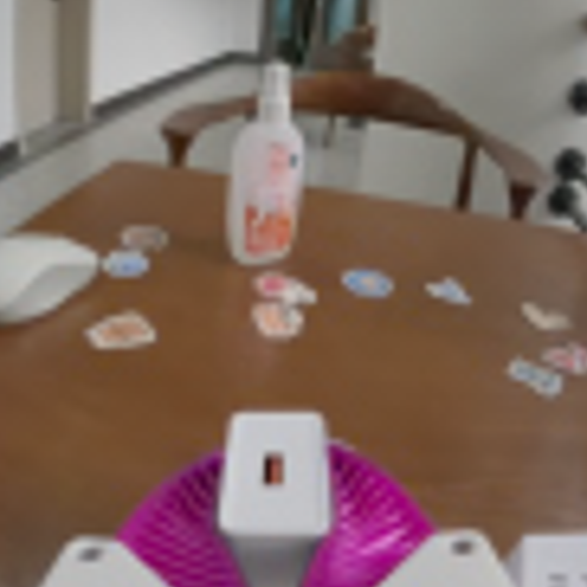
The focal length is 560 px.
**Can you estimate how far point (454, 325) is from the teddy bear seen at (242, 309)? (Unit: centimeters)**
I can't tell, because I don't see any teddy bear.

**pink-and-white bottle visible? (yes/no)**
yes

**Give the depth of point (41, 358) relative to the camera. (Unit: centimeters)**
30.6 centimeters

